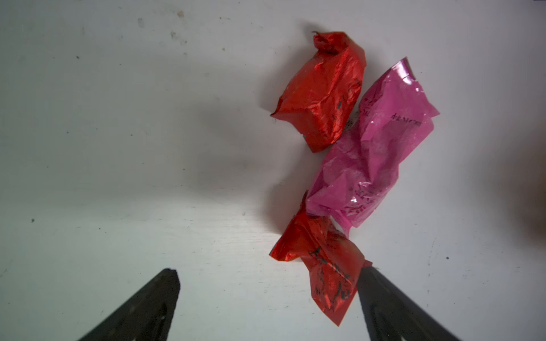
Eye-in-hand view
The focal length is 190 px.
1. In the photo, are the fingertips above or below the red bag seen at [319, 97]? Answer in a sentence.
In the photo, the fingertips are below the red bag seen at [319, 97].
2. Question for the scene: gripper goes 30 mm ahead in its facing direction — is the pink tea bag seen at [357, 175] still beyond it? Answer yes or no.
Yes.
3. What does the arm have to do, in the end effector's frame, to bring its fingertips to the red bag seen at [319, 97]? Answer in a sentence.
Go 33 mm to the right, 70 mm up and 74 mm forward.
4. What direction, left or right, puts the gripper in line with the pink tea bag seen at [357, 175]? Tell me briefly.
Right, as far as I can tell.
